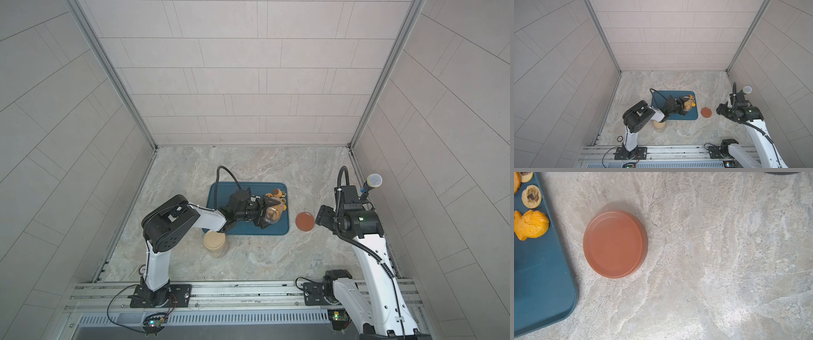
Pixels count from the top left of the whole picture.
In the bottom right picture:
**Would you mind estimating how wide the round red-brown lid near (615,243) is? In cm, please.**
8.6 centimetres or so.

**Camera distance of the round red-brown lid near (615,243)? In cm, please.**
About 25.7 centimetres from the camera.

**Please tell me the depth of the tray near (533,281) as seen from the camera. In cm, please.**
30.0 centimetres.

